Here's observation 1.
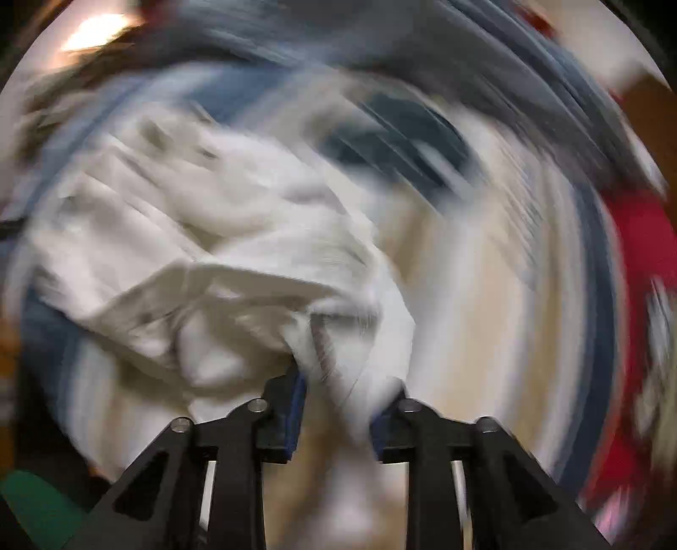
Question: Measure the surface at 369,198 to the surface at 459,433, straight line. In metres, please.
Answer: 0.193 m

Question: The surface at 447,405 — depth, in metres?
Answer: 0.161 m

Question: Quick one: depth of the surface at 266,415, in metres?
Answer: 0.073 m

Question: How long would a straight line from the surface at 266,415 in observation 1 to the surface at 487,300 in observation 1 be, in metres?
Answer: 0.191 m

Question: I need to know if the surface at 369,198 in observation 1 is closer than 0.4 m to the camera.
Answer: yes

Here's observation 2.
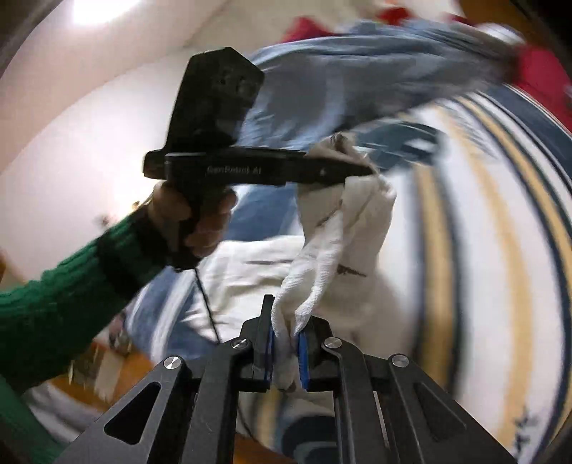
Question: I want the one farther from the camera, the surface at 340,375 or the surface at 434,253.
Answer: the surface at 434,253

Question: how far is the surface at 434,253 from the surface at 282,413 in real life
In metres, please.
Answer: 0.254 m

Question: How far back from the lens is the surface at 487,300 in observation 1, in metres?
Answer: 0.190 m

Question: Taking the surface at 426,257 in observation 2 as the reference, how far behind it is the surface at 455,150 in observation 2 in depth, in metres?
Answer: 0.052 m

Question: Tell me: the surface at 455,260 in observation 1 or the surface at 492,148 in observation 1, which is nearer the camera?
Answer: the surface at 455,260 in observation 1

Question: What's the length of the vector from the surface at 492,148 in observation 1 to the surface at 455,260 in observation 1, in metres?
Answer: 0.199 m

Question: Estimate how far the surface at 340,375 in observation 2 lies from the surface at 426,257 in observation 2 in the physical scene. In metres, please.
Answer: 0.214 m

